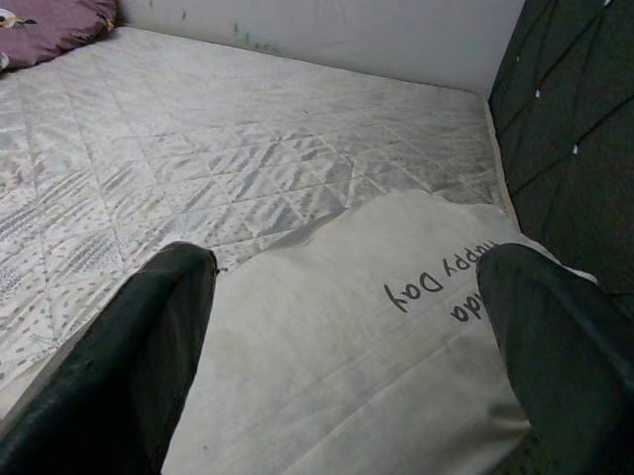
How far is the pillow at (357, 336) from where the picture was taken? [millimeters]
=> 314
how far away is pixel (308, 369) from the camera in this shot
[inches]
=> 11.5
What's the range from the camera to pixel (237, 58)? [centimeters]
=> 119.5
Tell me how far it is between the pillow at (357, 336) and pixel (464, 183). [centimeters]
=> 58.5
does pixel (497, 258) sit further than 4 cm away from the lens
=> Yes
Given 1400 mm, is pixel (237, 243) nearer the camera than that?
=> Yes
